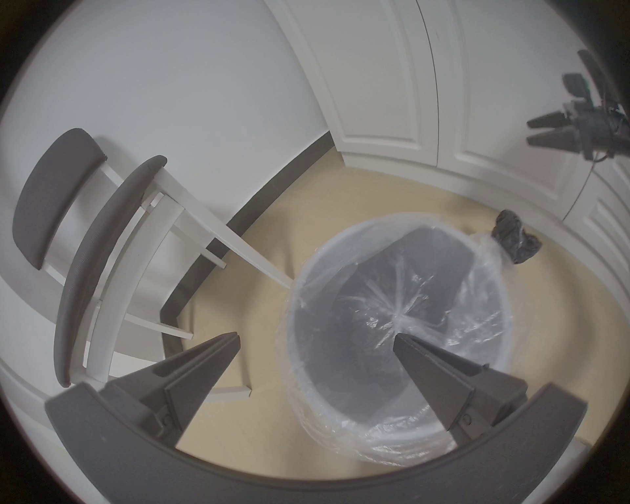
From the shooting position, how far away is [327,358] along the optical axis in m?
0.177

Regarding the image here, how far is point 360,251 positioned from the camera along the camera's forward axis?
21.2cm

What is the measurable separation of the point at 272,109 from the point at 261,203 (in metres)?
0.419

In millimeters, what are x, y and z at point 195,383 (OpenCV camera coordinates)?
(-51, 56, 51)

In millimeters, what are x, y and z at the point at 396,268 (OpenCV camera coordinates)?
(110, 21, 214)

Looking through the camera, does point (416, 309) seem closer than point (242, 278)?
Yes

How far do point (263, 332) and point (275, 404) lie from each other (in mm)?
197

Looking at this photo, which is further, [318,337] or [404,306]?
[404,306]

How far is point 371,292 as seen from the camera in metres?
0.232

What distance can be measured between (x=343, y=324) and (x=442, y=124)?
0.501 metres

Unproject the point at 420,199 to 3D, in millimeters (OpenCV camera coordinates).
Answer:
(337, -169, 472)

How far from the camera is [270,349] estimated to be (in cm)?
41.4

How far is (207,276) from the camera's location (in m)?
0.696

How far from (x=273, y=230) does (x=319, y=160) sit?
480mm

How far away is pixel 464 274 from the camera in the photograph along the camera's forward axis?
144 millimetres

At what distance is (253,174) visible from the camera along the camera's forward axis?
66.1cm

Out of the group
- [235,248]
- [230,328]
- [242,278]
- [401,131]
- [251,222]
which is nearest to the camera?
[235,248]

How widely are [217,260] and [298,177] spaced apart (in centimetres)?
54.9

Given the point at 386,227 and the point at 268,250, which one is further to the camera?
the point at 268,250

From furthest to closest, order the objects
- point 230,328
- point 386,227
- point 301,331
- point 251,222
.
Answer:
point 251,222 > point 230,328 > point 386,227 > point 301,331

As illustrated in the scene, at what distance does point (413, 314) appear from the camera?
208 mm

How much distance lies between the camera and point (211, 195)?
585 millimetres

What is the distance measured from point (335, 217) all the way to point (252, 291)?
380 millimetres
